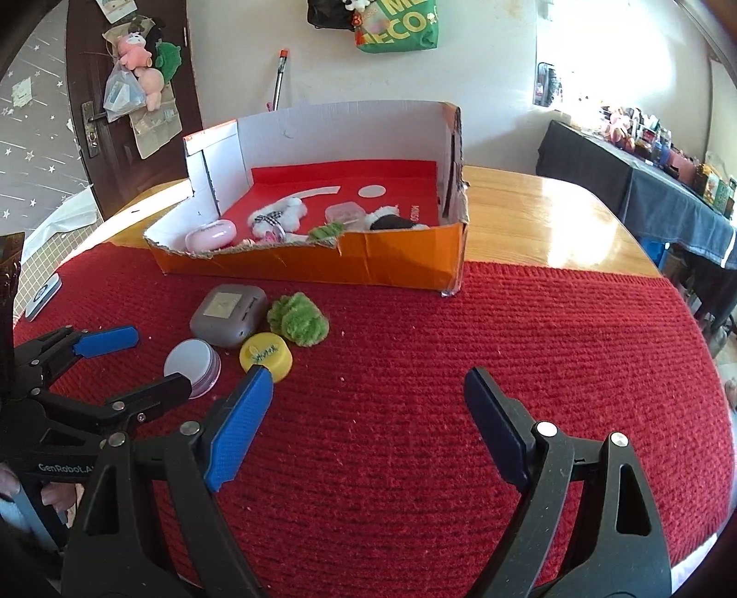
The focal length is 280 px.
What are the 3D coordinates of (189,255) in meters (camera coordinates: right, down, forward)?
(-0.123, -0.028, 0.169)

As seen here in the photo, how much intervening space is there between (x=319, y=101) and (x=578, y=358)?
1.391 meters

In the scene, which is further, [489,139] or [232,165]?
[489,139]

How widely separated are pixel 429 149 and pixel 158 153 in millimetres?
1505

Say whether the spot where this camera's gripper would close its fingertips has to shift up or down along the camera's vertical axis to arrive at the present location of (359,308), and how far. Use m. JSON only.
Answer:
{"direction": "up", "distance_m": 0.028}

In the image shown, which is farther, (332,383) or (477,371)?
(332,383)

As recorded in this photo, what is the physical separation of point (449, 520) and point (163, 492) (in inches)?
5.41

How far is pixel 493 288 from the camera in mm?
192

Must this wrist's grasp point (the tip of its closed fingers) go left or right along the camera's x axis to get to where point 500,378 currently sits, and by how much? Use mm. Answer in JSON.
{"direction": "right", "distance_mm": 73}

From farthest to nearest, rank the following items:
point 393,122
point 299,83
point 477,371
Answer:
point 299,83 → point 393,122 → point 477,371

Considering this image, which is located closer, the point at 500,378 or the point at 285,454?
the point at 285,454

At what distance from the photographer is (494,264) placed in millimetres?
213

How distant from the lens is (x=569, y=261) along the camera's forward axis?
0.219 metres

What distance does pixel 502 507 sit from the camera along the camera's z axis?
9.0cm

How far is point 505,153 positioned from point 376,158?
115.1 cm

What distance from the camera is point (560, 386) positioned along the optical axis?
0.428 ft

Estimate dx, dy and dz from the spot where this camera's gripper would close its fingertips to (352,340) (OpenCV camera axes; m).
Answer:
(-0.009, -0.011, 0.036)

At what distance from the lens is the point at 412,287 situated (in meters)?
0.193

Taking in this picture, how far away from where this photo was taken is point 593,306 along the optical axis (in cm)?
17.3

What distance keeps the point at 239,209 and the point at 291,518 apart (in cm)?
31.6

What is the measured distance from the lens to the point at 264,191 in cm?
34.1

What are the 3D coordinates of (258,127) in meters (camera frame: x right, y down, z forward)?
(-0.141, -0.220, 0.304)

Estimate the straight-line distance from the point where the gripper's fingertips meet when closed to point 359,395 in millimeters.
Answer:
18

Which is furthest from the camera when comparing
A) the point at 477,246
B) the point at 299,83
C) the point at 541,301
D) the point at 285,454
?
the point at 299,83

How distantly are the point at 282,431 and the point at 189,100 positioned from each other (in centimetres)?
183.5

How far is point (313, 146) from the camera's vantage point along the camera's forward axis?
1.044 feet

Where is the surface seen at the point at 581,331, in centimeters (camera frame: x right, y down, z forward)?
(15.0, 2.5, 15.5)
